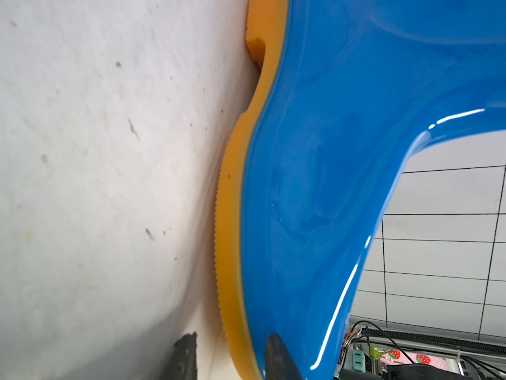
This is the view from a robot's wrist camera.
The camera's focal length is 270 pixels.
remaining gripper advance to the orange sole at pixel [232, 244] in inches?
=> 0.6
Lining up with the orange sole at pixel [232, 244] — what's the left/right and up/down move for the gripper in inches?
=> right: 0.2, then up: 1.1
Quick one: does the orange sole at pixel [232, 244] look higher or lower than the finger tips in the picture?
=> higher
